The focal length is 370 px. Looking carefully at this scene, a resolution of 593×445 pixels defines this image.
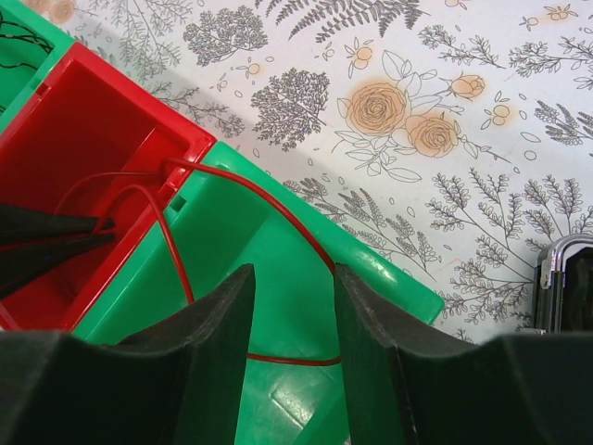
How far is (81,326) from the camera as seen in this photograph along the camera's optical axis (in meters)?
0.165

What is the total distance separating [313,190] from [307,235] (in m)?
0.096

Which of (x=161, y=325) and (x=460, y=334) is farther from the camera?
(x=460, y=334)

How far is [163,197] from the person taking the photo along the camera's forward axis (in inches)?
6.70

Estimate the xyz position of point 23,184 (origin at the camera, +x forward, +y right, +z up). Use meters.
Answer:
(0.221, -0.168, 0.026)

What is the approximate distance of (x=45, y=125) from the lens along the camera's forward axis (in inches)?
8.40

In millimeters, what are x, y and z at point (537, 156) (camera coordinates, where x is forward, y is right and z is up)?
(208, 139, 41)

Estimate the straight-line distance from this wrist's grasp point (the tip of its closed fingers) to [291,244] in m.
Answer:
0.080

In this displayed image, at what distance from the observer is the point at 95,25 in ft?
1.064

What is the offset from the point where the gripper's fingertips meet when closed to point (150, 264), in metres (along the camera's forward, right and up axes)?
(0.017, -0.066, 0.002)

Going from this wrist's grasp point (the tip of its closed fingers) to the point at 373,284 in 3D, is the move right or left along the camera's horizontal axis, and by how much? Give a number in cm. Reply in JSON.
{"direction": "right", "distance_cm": 3.1}

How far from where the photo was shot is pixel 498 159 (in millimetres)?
213

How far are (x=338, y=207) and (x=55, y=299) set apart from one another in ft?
0.666

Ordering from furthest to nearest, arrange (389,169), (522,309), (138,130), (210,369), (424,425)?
(138,130)
(389,169)
(522,309)
(210,369)
(424,425)

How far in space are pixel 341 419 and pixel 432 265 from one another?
9.9 cm

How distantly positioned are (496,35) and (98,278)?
0.271 meters

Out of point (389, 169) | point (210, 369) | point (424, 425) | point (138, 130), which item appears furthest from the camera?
point (138, 130)

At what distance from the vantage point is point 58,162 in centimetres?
23.2

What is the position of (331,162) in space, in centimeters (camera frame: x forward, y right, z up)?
(23.8, 2.2, 4.2)

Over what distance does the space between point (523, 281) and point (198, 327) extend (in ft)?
0.603

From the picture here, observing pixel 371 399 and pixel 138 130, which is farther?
pixel 138 130

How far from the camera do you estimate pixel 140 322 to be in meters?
0.184

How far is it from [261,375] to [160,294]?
0.079 m

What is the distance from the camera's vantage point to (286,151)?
24.8 centimetres

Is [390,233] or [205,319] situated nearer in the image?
[205,319]

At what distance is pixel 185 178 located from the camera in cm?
17.0

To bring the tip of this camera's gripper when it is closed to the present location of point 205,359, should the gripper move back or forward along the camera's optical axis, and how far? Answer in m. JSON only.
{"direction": "back", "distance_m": 0.080}
